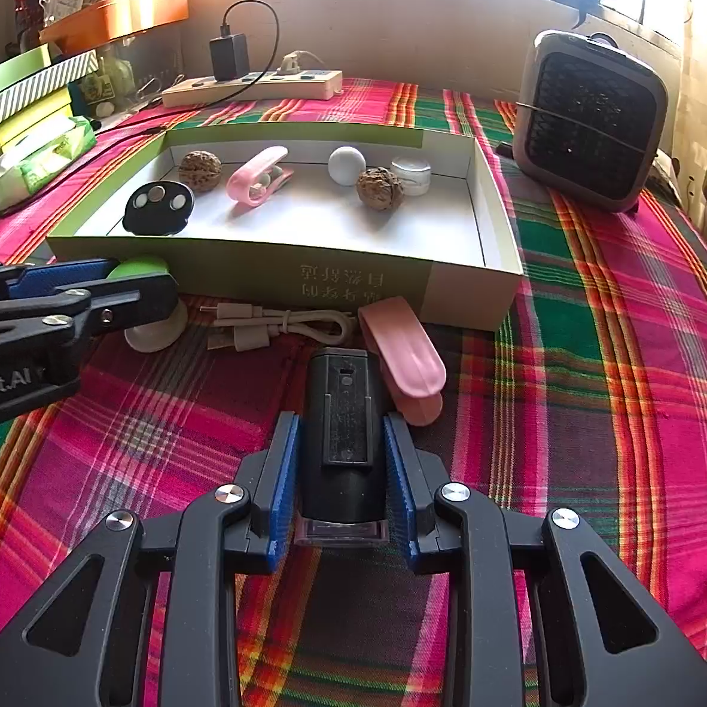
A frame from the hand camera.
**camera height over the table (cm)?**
12.4 centimeters

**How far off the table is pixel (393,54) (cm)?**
3.6 centimeters

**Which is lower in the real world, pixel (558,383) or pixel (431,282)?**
pixel (558,383)

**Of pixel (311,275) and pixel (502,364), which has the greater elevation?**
pixel (311,275)

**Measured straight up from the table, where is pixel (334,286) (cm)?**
1.8 centimeters

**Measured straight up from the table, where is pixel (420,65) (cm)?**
2.2 centimeters

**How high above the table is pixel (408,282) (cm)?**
2.5 centimeters

